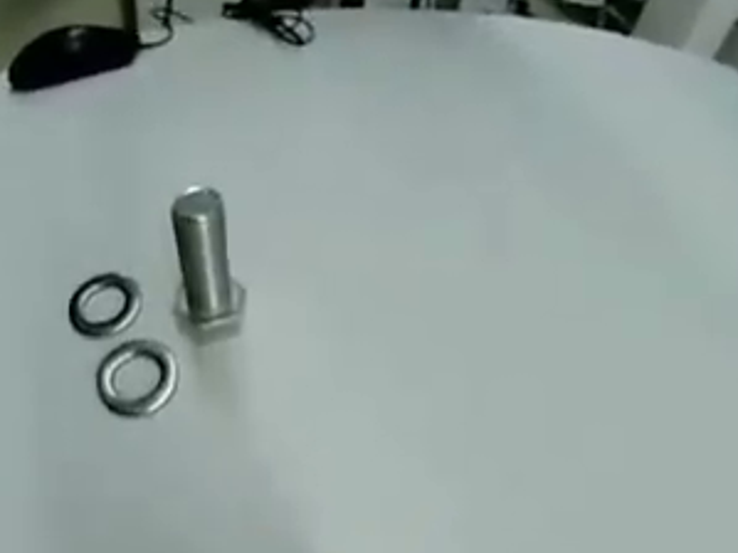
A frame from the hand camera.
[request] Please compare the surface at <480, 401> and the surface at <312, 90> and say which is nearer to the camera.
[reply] The surface at <480, 401>
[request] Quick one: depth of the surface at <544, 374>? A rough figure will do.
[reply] About 24 centimetres
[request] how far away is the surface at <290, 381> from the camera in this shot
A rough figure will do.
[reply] About 21 centimetres
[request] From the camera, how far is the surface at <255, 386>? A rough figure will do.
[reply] About 21 centimetres
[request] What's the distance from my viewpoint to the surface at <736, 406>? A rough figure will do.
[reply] About 25 centimetres
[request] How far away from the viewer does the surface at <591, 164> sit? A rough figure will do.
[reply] About 37 centimetres
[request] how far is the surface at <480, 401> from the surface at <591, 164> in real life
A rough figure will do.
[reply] About 24 centimetres
